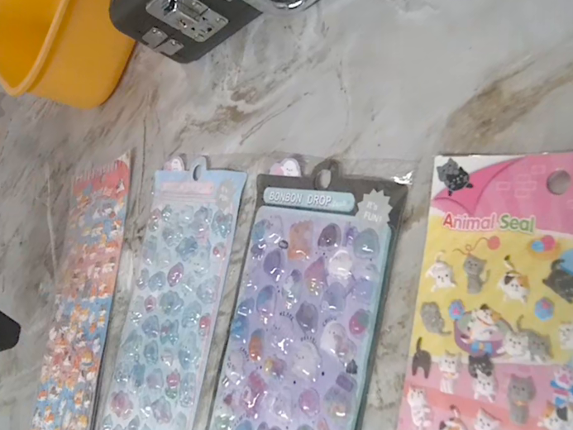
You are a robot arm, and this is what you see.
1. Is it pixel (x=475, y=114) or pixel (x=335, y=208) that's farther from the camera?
Pixel (x=335, y=208), it's more distant.
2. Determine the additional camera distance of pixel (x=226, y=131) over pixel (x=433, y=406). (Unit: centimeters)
Roughly 14 centimetres.
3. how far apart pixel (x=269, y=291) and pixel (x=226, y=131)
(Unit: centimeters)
About 11 centimetres.
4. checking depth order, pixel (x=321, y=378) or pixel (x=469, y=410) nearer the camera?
That's pixel (x=469, y=410).
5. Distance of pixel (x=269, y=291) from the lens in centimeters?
It's 27 centimetres away.
